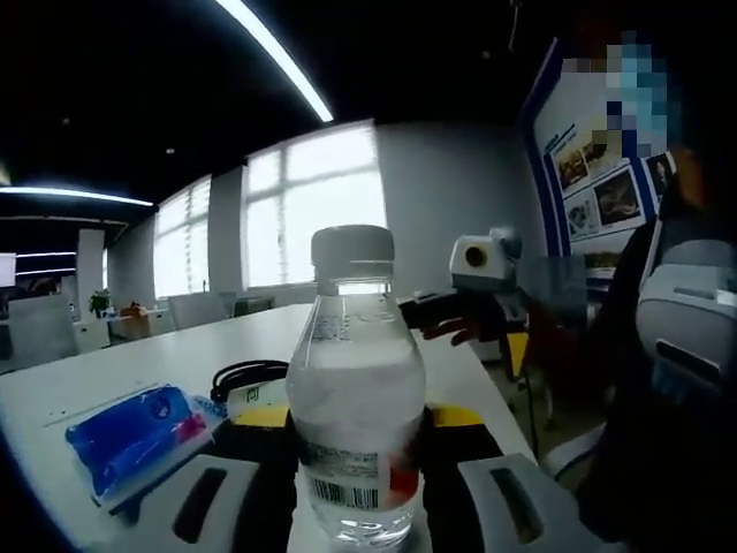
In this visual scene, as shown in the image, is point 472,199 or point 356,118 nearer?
point 472,199

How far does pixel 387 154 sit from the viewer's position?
2.251 m

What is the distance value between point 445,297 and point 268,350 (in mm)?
477

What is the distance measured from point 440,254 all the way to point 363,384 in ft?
7.502

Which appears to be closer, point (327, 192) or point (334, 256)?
point (334, 256)

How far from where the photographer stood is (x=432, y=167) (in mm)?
2145

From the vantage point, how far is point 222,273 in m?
2.834

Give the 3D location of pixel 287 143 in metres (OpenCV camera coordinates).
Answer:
(-0.984, -1.864, 2.531)

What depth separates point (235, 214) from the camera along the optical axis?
2.716 meters

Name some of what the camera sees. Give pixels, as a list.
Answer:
- coiled black cable (248, 376)
- clear water bottle (354, 393)
- blue wipes pack (131, 432)

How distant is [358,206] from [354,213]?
0.087 metres

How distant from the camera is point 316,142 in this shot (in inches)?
96.60

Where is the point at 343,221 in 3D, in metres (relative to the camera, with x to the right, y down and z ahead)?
(-0.231, -0.733, 2.457)

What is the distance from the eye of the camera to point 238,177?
2.677m

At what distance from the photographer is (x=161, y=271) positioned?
10.773 feet

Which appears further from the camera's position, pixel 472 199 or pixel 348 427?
pixel 472 199

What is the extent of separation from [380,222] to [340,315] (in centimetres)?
237.7

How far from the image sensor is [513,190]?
1.934m
